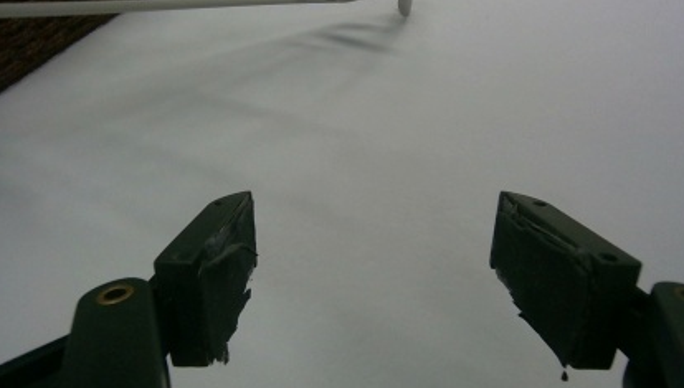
### Camera-to-pixel [645, 70] range? (in centimetres)
About 24.7 centimeters.

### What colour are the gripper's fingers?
The gripper's fingers are black.

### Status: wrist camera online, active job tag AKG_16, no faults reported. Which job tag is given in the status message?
AKG_16

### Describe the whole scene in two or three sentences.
Two gripper fingers with ragged, worn inner edges are spread apart over a plain, pale surface. A thin, light-coloured rod and a small rounded piece are partly in view along the top edge, with soft shadows below them. A dark brown textured area shows in the top left corner.

### Depth reading at pixel [513, 154]? (in centimetres)
About 21.7 centimeters.

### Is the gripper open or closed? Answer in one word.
Open

### Guess how far the white table sheet at pixel [389, 121] is from the lens. (in centimetres)
About 24.3 centimeters.

### How much greater is the camera distance to pixel [299, 301] than to pixel [220, 312]? (in centimetres)
About 10.3 centimeters.

